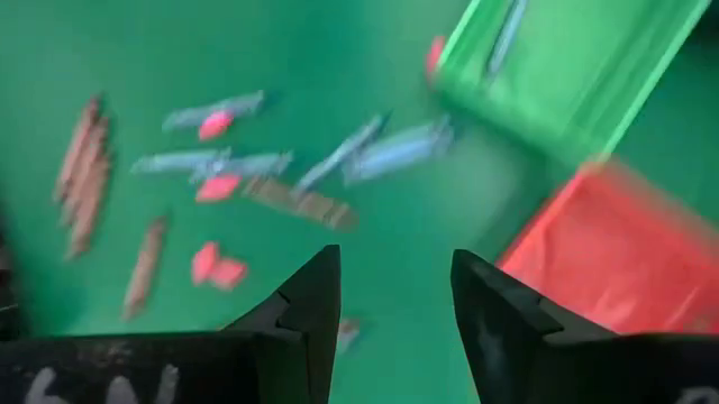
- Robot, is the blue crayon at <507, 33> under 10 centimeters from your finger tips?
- no
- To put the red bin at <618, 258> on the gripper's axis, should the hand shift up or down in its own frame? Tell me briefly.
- You'd move down.
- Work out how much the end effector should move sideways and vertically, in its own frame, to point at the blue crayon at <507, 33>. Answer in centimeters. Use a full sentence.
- The gripper should go 8.8 centimeters to the right and 7.9 centimeters up.
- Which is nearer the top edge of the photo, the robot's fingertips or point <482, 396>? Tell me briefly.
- The robot's fingertips are nearer the top of the photo than point <482, 396>.
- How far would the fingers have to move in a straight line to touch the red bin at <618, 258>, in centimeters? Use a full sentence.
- The gap between the jaw tips and the red bin at <618, 258> is about 22.6 centimeters.
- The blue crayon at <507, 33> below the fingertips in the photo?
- No.
